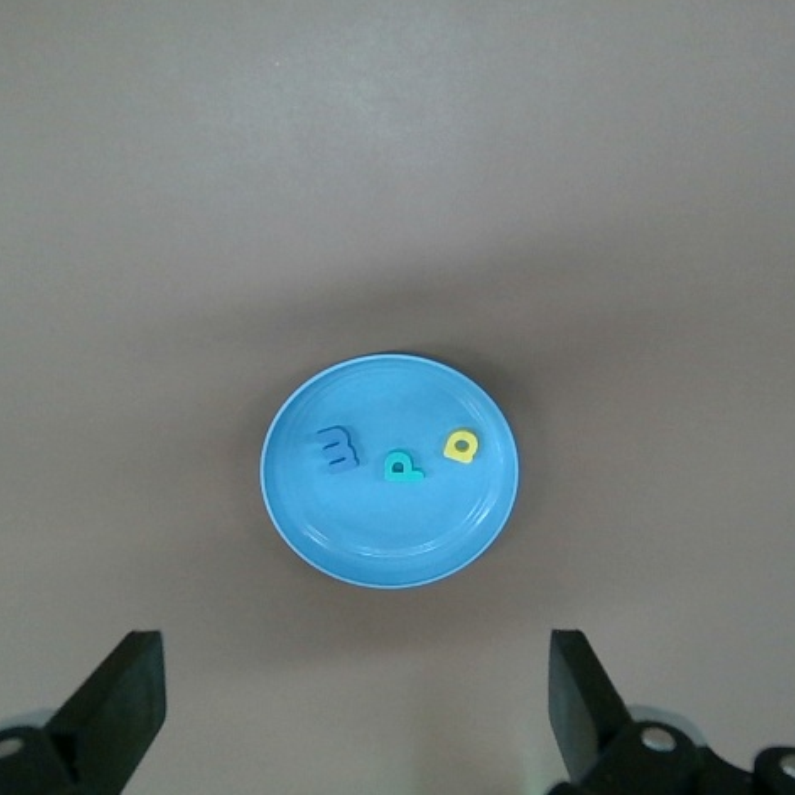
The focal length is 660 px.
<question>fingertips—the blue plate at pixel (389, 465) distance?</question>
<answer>Around 34.8 cm</answer>
